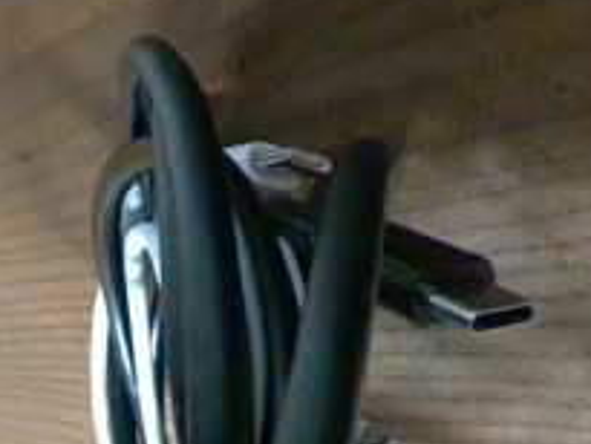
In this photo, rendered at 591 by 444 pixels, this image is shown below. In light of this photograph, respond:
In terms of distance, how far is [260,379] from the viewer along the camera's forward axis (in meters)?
0.09

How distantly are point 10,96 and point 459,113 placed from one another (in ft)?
0.32

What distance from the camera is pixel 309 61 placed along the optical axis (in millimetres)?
121

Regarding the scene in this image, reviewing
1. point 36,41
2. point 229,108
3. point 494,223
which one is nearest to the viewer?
point 494,223

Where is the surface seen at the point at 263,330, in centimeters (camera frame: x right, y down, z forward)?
(-0.3, 1.1, 9.3)

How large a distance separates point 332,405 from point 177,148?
3.6 centimetres

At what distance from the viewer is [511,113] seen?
0.10 m

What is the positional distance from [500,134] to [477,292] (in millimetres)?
18

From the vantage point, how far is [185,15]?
0.13 metres

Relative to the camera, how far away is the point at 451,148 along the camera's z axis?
0.11 meters

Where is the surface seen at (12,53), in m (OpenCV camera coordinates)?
(-0.051, -0.030, 0.166)

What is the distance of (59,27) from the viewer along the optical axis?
15.3cm

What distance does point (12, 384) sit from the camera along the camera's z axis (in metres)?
0.24

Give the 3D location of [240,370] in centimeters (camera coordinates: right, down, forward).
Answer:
(-0.5, 1.4, 8.6)

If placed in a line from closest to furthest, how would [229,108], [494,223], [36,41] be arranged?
1. [494,223]
2. [229,108]
3. [36,41]

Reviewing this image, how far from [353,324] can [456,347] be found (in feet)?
0.17

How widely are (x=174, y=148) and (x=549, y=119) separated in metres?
0.04

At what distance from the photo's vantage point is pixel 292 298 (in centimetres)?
9.9

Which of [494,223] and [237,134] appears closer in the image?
[494,223]

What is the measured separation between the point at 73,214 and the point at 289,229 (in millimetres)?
83

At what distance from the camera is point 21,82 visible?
0.551 feet

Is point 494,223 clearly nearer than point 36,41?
Yes
